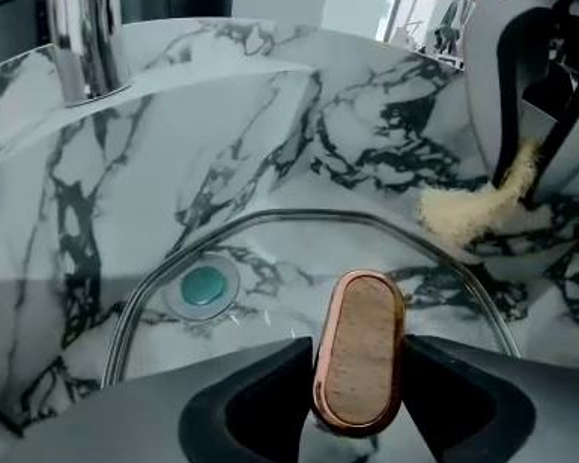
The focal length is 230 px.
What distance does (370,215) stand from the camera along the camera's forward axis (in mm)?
244

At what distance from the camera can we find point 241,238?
21.8 cm

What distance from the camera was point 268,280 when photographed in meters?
0.188

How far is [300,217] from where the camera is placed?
0.240 metres

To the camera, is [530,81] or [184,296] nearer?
[530,81]

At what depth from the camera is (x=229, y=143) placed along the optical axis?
18.4cm

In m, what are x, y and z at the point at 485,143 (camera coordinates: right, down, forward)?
(0.090, -0.043, 0.077)

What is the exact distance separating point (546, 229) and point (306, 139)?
0.283m

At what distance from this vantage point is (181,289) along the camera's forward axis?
182 mm

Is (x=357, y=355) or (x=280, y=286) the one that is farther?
(x=280, y=286)

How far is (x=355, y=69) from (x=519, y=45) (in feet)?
0.524

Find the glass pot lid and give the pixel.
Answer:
[265,281]

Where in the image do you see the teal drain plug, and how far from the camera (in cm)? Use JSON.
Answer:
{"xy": [205, 284], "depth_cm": 18.5}

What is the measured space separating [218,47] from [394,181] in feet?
0.762

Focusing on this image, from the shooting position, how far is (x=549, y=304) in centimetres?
12.5

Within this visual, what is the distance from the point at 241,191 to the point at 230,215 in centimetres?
2.7

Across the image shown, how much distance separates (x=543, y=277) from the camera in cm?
14.4

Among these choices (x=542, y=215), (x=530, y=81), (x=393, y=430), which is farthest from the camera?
(x=542, y=215)

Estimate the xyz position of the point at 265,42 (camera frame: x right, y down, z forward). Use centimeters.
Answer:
(-4.0, -21.6, 22.4)
